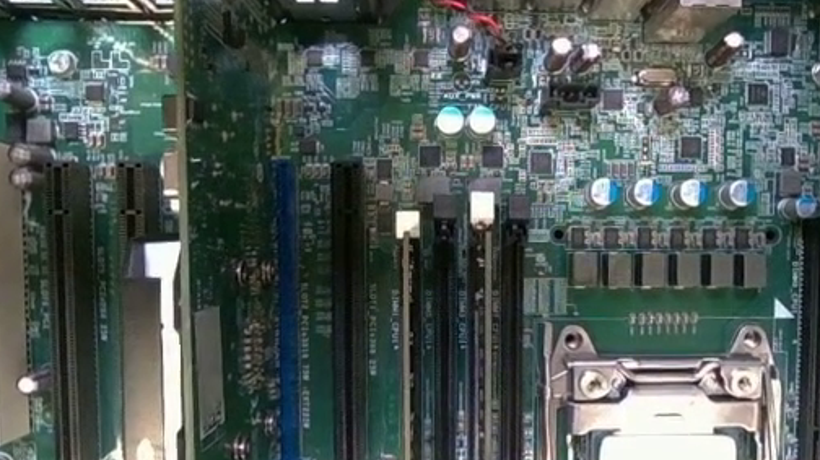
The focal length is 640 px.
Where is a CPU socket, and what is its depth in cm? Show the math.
Position in the image: (666, 455)
Endpoints: (539, 452), (780, 452)
Span in pixels = 780 - 539 = 241 px
Physical span: about 7.5 cm
Distance = focal length * physical span / span in pixels = 640 * 7.5 / 241 = 19.9 cm
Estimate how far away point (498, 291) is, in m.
0.192
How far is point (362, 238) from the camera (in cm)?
19.1
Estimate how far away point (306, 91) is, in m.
0.191
